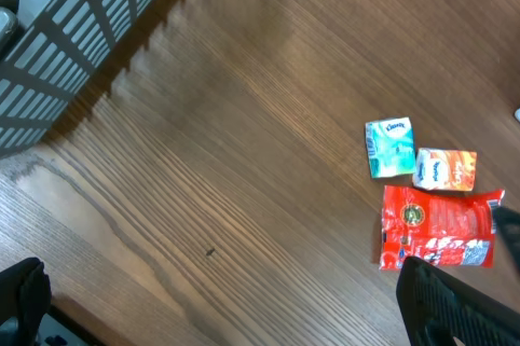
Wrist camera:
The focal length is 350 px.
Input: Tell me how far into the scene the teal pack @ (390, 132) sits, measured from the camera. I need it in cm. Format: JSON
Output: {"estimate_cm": 43.8}
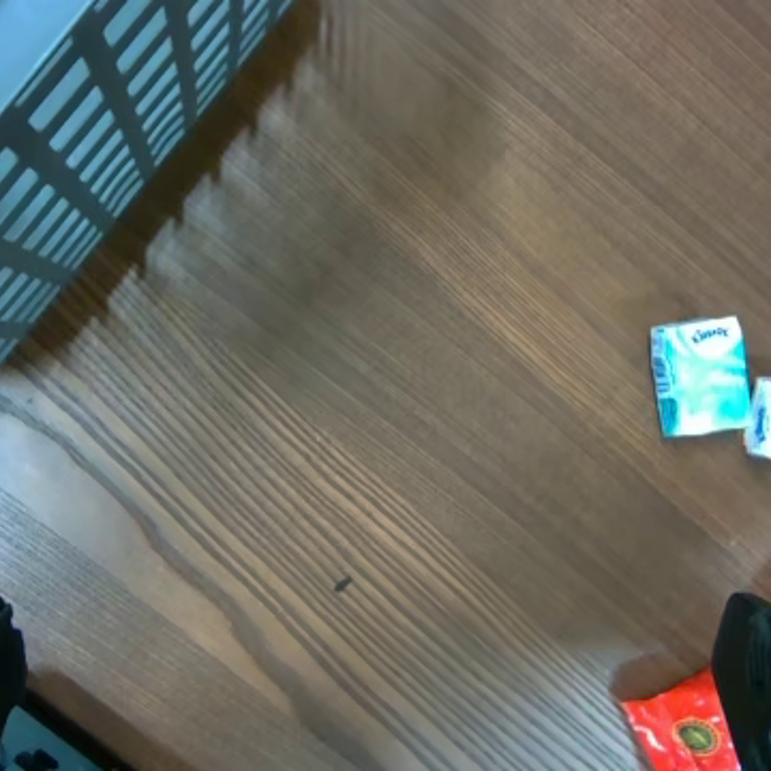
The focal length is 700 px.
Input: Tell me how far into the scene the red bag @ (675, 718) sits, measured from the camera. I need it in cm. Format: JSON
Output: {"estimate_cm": 45.8}
